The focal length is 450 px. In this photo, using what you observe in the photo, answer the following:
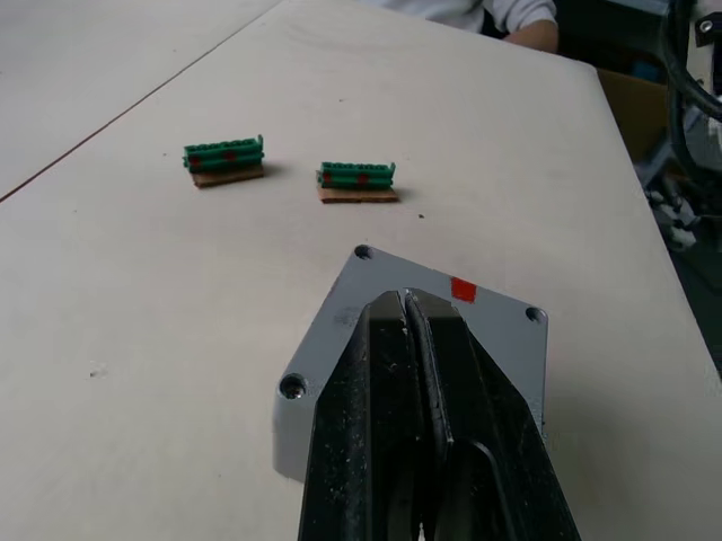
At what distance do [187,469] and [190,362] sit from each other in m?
0.04

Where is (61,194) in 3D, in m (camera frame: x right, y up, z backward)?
(-0.166, 0.042, -0.243)

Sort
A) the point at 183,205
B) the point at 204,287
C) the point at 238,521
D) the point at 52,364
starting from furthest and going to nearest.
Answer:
the point at 183,205
the point at 204,287
the point at 52,364
the point at 238,521

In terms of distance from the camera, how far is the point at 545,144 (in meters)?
0.38

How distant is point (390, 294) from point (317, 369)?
5.3 centimetres

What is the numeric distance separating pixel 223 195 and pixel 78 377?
0.418 ft

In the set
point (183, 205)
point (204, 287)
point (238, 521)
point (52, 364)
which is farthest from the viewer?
point (183, 205)

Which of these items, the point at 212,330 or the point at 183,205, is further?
the point at 183,205

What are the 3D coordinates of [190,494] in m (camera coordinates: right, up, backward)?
(-0.060, -0.078, -0.153)

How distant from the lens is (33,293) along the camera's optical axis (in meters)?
0.20

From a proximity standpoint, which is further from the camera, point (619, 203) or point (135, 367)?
point (619, 203)

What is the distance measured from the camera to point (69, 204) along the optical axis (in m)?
0.24

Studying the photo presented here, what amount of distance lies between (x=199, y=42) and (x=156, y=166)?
0.686ft

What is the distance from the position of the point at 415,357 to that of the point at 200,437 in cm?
12.8

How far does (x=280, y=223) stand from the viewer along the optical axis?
0.26m

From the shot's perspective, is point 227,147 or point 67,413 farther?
point 227,147

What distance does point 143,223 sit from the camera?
23.7 cm

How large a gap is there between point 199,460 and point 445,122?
12.44 inches

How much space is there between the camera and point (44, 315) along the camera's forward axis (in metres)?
0.19

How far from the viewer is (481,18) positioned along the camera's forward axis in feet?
3.06

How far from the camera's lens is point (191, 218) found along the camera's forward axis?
0.25m

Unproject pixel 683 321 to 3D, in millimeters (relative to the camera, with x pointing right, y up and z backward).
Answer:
(191, -31, -261)

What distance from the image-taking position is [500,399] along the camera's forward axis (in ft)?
0.21
